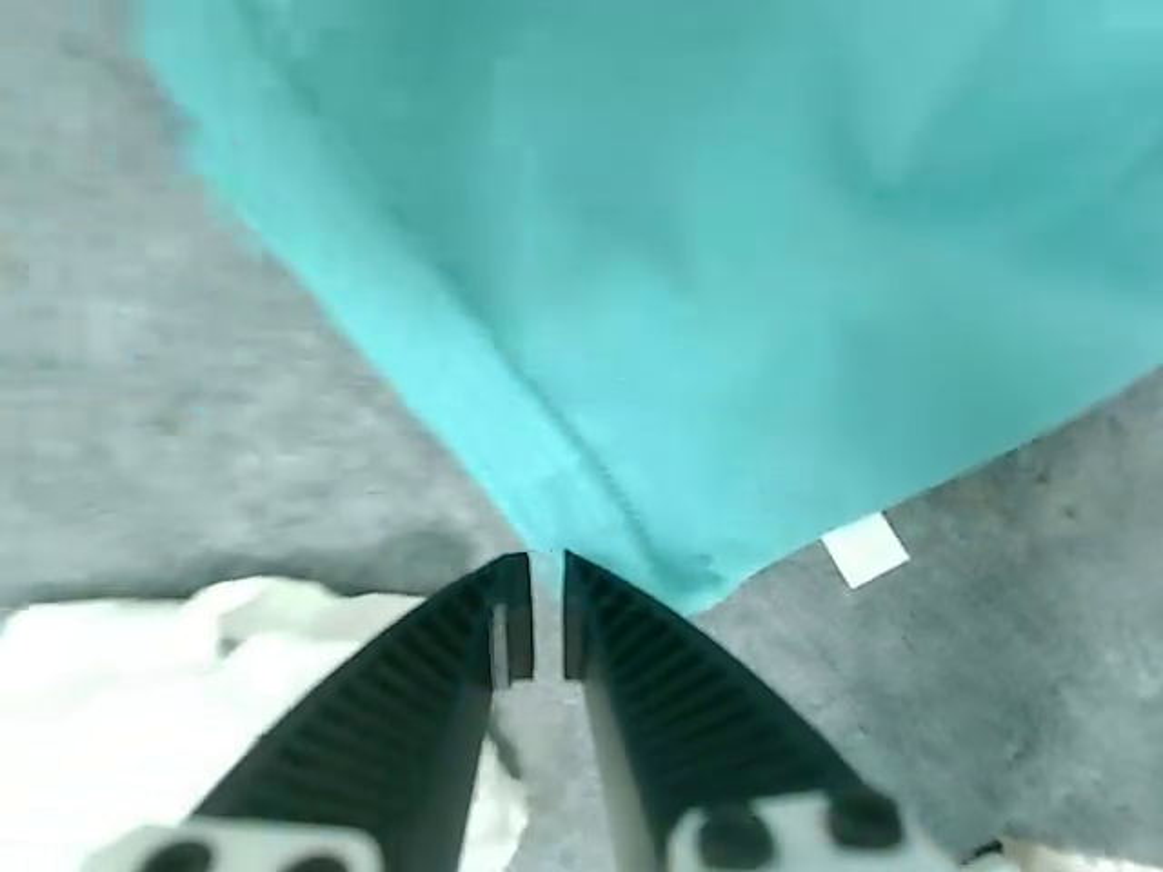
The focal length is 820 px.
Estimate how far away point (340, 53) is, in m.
0.139
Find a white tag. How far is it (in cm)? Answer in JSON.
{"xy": [865, 551], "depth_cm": 19.9}
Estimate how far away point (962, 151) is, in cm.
15.3
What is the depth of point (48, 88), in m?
0.138
